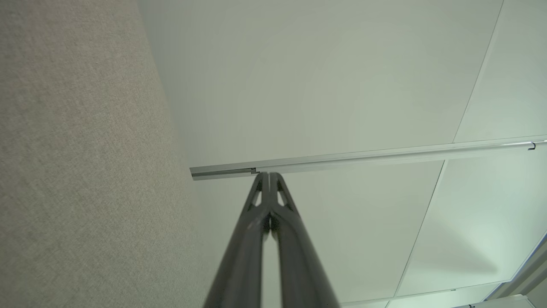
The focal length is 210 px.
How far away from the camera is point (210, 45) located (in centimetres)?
48.5

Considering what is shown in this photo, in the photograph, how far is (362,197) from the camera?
2.391ft

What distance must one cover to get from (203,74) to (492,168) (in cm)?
98.8

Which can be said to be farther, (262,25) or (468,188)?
(468,188)

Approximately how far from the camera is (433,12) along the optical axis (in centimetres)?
46.6

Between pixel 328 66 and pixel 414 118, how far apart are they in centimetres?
30.7

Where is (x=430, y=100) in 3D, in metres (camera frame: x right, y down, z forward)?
(0.436, -0.176, 0.571)

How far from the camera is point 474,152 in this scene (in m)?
0.669

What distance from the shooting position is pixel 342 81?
0.519 meters

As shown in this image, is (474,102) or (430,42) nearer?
(430,42)

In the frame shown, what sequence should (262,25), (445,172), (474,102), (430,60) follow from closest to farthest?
1. (262,25)
2. (430,60)
3. (474,102)
4. (445,172)

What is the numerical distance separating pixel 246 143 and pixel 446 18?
0.586 m

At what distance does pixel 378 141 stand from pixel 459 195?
0.437 metres

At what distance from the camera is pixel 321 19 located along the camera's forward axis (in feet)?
1.509

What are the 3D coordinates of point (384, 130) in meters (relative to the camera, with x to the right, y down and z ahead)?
(0.322, -0.096, 0.605)

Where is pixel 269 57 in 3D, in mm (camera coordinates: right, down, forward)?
(-9, -254, 495)

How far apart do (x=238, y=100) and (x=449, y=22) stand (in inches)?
21.46

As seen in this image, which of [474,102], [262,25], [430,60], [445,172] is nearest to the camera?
[262,25]

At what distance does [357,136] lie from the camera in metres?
0.612

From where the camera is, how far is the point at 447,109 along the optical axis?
0.586 metres

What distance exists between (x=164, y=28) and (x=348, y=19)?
416 mm

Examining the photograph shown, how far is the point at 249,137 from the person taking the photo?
0.603 meters

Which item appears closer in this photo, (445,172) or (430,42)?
(430,42)
